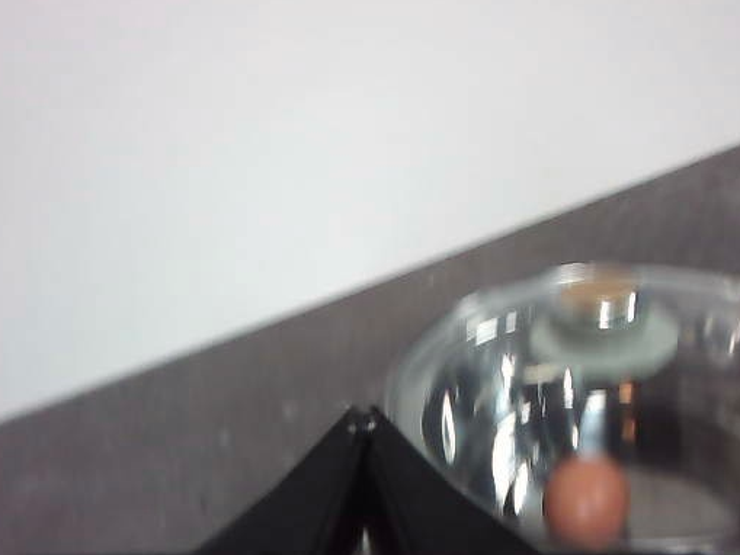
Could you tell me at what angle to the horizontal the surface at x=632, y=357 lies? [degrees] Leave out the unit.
22

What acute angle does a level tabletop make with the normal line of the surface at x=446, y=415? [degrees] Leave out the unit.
17

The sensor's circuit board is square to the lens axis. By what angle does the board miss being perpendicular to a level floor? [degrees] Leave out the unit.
26

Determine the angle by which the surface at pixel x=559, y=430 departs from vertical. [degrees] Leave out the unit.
36

